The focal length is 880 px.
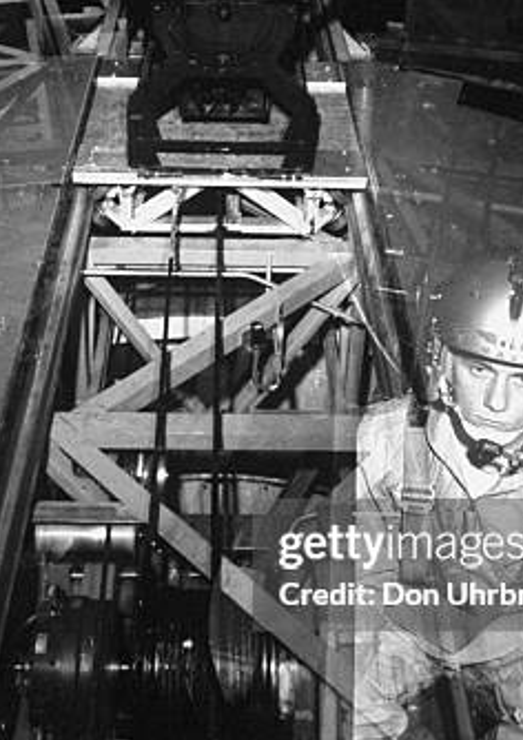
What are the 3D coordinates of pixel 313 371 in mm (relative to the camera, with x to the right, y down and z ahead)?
(511, 8, 8515)

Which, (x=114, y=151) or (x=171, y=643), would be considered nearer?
(x=171, y=643)

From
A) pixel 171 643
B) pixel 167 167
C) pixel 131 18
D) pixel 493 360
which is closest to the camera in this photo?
pixel 493 360

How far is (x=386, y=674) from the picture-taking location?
3.98 m

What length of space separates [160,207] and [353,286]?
1.60 metres

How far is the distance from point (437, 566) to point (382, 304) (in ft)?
8.13

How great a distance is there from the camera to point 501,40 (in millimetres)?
8971

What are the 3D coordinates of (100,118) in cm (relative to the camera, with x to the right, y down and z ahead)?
(-132, -208, 731)

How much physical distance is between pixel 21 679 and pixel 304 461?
335 centimetres

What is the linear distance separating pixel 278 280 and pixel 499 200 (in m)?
2.24

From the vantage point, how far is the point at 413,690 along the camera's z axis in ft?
13.2

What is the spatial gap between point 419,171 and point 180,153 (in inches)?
104

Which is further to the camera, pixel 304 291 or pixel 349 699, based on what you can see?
pixel 304 291

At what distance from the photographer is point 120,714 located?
4.28 metres

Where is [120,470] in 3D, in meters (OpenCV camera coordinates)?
(-0.82, 0.59, 5.30)

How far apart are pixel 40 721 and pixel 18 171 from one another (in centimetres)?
457

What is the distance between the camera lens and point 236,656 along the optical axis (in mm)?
4439

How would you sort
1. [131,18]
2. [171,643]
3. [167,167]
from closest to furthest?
[171,643] < [167,167] < [131,18]

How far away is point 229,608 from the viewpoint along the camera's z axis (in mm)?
4584

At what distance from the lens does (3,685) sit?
3893 mm

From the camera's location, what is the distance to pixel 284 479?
725cm

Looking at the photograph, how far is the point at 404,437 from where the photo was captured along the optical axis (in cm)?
395
